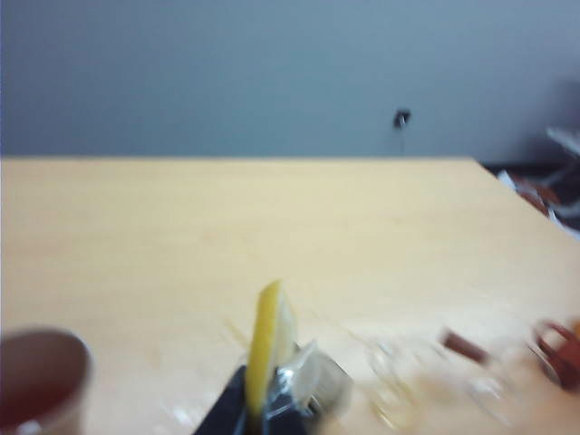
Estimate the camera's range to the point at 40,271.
In camera coordinates, the point at 40,271 has a depth of 1.3 feet.
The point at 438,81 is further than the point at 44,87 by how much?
In this image, the point at 438,81 is behind the point at 44,87 by roughly 2.8 feet.
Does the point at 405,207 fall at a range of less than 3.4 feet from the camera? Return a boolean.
True
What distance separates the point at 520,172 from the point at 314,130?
From the point at 520,172 to the point at 314,130 it is 6.3 feet.
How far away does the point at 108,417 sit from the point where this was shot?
The range from the camera to the point at 108,417 is 1.0 feet.
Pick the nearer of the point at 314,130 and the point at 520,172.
Between the point at 314,130 and the point at 520,172, the one more in the foreground is the point at 314,130.
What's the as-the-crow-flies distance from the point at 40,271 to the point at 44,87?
The point at 44,87 lies at a distance from the point at 40,271 of about 4.0 feet.
